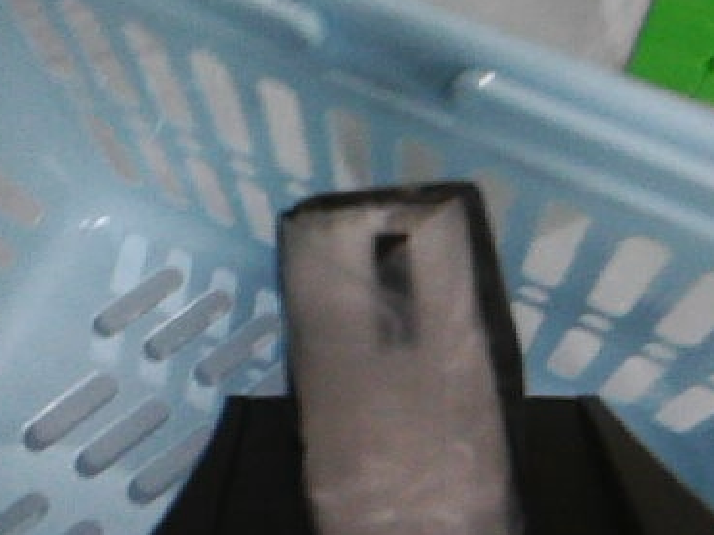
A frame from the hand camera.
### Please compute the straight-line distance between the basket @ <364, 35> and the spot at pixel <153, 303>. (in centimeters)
19.3 centimetres

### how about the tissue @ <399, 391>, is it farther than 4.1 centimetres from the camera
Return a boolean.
true

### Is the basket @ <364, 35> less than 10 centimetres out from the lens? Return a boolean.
false

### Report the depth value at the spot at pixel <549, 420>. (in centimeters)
11.2 centimetres

